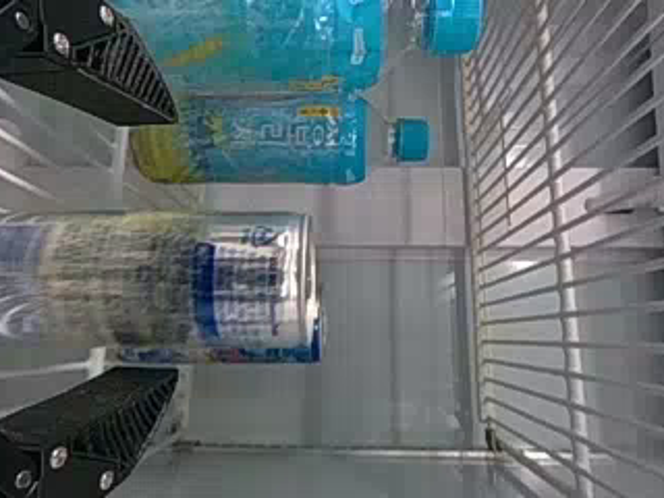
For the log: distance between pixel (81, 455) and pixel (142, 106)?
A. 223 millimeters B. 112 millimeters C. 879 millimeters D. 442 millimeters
B
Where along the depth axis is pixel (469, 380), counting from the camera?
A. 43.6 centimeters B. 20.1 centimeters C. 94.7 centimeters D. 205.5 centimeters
A
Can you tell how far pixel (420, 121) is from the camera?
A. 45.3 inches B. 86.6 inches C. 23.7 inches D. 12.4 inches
D
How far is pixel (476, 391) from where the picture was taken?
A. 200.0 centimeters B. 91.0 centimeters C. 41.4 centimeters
C
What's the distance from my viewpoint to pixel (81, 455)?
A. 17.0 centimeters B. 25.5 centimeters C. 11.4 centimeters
C
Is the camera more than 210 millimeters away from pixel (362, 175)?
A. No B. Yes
B
